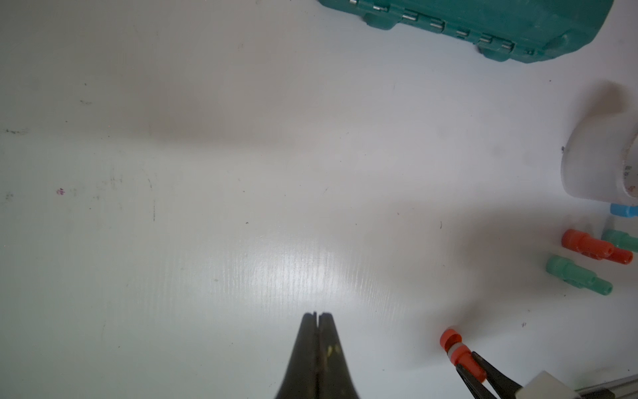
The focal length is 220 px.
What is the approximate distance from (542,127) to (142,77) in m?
0.392

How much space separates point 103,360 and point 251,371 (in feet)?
0.400

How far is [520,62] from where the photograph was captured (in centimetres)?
23.0

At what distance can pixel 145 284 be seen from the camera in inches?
7.12

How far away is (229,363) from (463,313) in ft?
0.901

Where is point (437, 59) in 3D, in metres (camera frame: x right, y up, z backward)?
(0.112, 0.122, -0.207)

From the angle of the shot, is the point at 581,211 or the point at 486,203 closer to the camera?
the point at 486,203

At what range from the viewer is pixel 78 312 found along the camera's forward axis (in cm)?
17.3

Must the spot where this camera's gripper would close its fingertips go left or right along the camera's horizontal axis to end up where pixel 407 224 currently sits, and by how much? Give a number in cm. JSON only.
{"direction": "right", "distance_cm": 9.4}

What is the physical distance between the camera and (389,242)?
0.758 ft

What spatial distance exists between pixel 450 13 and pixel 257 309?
0.276m

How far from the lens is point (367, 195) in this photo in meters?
0.215

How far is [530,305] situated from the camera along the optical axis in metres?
0.308

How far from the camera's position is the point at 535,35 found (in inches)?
7.03

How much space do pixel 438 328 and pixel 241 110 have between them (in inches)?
12.34

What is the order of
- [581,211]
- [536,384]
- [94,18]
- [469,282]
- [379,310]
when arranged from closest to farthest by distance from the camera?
[94,18]
[536,384]
[379,310]
[469,282]
[581,211]

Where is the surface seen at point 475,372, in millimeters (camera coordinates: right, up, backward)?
(175, -181, -247)

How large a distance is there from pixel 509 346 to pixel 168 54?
1.647 ft

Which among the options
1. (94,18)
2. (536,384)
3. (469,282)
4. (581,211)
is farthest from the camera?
(581,211)

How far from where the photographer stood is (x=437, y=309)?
0.266m

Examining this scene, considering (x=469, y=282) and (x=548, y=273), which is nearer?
(x=469, y=282)

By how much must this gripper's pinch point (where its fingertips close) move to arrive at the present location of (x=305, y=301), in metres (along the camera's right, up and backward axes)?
(-0.013, -0.044, -0.124)

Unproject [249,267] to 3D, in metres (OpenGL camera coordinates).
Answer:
(-0.062, -0.058, -0.200)

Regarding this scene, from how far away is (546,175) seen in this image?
0.268 meters

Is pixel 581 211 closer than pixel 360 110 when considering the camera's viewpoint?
No

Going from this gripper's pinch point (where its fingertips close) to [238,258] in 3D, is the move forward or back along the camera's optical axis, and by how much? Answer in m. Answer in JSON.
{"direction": "forward", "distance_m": 0.100}

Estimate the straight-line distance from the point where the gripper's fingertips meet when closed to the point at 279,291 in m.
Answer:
0.126
